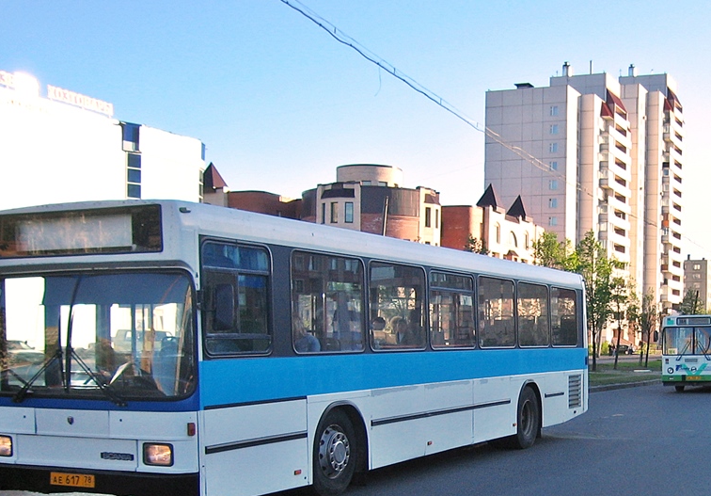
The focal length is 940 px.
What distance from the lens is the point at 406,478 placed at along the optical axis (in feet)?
37.2

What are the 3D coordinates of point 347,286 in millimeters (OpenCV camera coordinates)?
(-84, 413, 10033)

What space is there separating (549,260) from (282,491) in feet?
124

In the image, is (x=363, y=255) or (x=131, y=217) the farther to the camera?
(x=363, y=255)

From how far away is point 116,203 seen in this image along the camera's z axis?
8058 mm

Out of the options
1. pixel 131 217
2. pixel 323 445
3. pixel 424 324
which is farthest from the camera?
pixel 424 324

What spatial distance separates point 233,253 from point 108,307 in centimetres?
117

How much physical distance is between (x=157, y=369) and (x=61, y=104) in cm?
6215

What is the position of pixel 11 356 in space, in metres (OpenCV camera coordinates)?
(-3.04, 0.96, 8.44)

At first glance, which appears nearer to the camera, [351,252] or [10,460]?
[10,460]

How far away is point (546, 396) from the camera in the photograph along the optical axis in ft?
49.5

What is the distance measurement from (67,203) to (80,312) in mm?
1040

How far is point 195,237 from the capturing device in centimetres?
794

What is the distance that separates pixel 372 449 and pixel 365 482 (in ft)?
1.41

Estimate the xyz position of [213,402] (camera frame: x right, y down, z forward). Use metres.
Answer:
(-1.19, 1.30, 7.92)

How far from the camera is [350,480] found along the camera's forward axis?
9949 millimetres

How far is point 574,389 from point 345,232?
7520mm

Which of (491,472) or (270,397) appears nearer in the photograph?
(270,397)

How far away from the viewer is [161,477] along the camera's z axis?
7637 mm

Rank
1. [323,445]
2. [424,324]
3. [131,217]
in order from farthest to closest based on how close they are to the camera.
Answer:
[424,324]
[323,445]
[131,217]

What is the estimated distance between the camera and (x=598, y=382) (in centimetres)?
3426

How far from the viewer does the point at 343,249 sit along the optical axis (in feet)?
32.8

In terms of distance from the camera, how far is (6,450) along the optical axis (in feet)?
27.3
